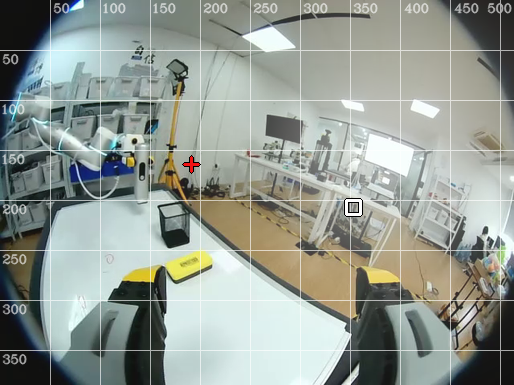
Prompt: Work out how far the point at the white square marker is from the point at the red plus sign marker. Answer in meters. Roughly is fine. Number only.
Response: 2.8

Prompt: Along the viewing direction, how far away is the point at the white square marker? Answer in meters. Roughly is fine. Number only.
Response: 2.6

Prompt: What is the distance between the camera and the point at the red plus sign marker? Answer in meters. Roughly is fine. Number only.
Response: 2.6

